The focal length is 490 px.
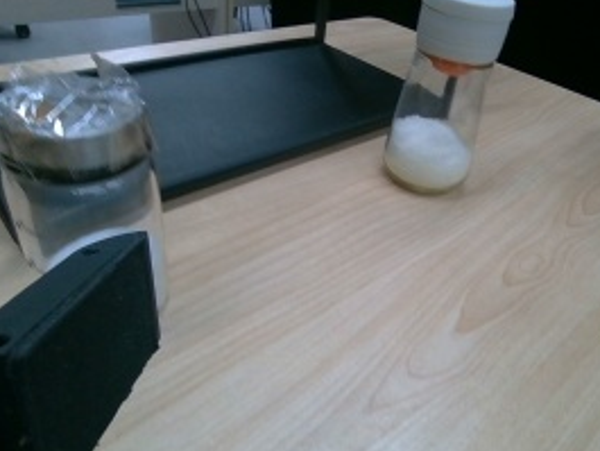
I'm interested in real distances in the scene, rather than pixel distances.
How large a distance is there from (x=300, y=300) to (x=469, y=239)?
5.24 inches

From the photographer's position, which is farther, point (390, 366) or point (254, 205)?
point (254, 205)

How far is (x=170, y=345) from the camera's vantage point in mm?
229

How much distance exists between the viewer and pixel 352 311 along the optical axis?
0.857 feet

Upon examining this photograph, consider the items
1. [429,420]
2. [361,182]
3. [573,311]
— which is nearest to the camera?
[429,420]

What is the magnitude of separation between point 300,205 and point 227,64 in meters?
0.220

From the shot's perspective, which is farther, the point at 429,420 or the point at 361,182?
the point at 361,182

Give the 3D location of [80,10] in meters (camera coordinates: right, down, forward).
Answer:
(-0.649, -0.638, 1.487)

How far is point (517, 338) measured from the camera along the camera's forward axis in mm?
257

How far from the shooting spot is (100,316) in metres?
0.076

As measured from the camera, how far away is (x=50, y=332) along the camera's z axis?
0.065 m

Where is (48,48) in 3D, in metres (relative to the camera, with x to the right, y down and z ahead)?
(-1.052, -0.743, 2.115)

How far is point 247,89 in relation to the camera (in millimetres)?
447

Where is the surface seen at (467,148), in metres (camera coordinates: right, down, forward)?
(0.117, -0.054, 0.336)

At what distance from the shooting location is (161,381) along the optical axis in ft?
0.698

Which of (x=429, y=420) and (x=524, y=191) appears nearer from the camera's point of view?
(x=429, y=420)

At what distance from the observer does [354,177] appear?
0.378 m

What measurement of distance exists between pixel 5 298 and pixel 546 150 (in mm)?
432

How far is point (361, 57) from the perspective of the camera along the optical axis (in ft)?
1.884

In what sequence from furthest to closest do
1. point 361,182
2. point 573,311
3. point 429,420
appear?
point 361,182 > point 573,311 > point 429,420

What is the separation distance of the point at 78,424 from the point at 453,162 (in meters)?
0.309

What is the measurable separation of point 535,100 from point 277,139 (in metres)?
0.336

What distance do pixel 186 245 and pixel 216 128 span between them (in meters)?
0.124
